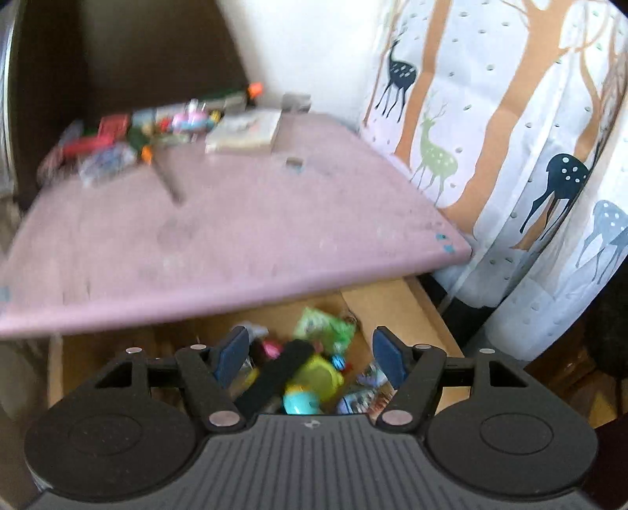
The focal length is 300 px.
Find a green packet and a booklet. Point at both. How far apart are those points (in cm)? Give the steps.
Green packet: at (325, 329), depth ≈ 37.6 cm
Booklet: at (247, 131), depth ≈ 35.7 cm
Offset across the image ≈ 28.0 cm
Depth offset = 37.6 - 35.7 = 1.9 cm
Distance = sqrt(offset across the image^2 + depth offset^2) = sqrt(28.0^2 + 1.9^2) = 28.1 cm
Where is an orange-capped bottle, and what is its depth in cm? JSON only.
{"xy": [256, 90], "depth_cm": 40.1}
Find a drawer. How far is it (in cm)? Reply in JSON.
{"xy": [397, 309], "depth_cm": 31.5}
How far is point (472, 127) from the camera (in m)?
0.253
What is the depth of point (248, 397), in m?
0.284
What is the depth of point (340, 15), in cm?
37.5
